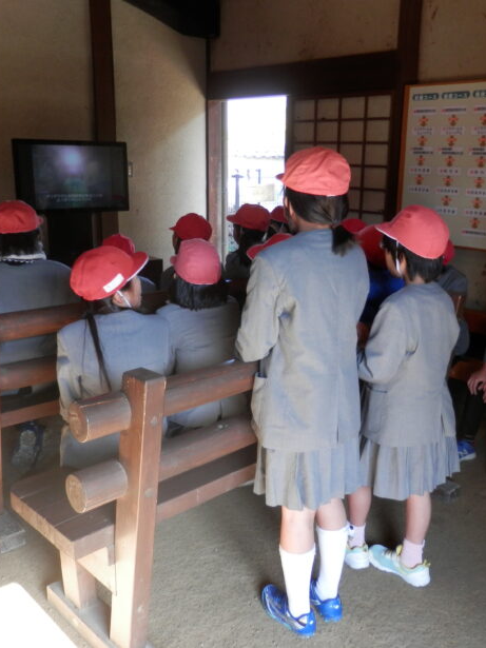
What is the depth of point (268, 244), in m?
2.163
